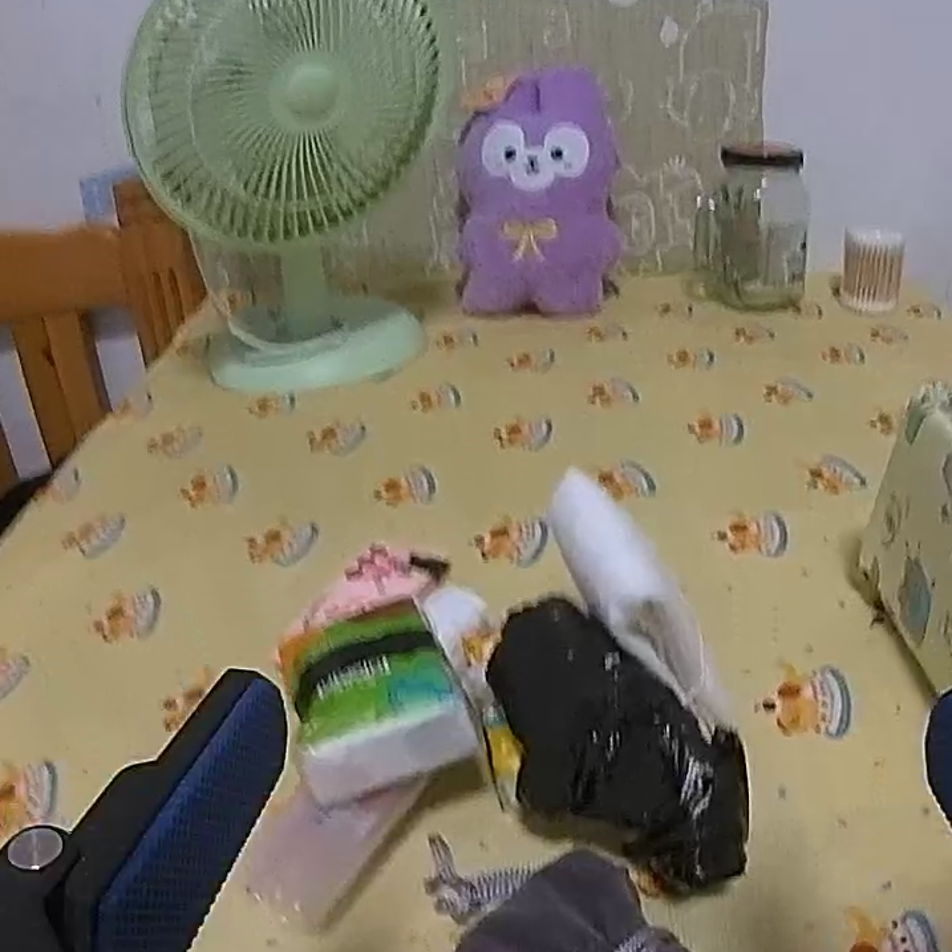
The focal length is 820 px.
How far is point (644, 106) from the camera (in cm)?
72.9
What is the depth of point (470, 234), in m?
0.68
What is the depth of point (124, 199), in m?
0.67
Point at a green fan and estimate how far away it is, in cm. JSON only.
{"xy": [286, 69], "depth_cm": 42.1}
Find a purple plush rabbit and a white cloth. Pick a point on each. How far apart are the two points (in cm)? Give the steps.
Purple plush rabbit: pixel (537, 158), depth ≈ 65.7 cm
White cloth: pixel (618, 572), depth ≈ 23.5 cm
Offset across the image ≈ 28.6 cm
Depth offset = 65.7 - 23.5 = 42.2 cm
Distance = sqrt(offset across the image^2 + depth offset^2) = sqrt(28.6^2 + 42.2^2) = 51.0 cm
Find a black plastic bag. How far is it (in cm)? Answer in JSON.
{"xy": [618, 758], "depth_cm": 21.3}
